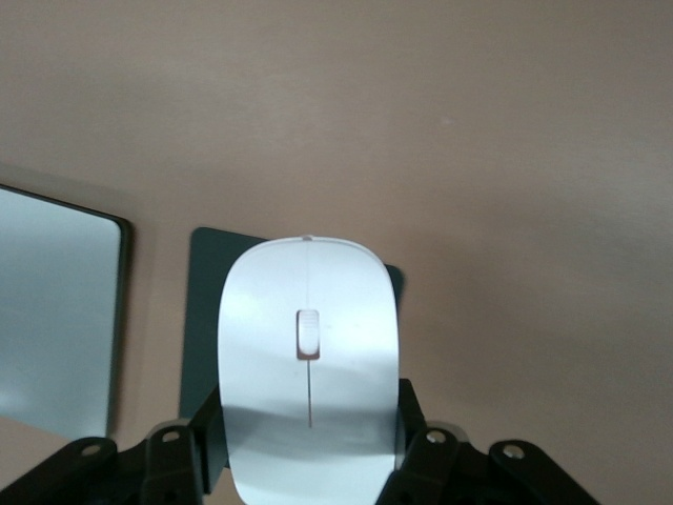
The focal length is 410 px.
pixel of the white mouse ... column 308, row 362
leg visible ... No.
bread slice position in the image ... Not in view.
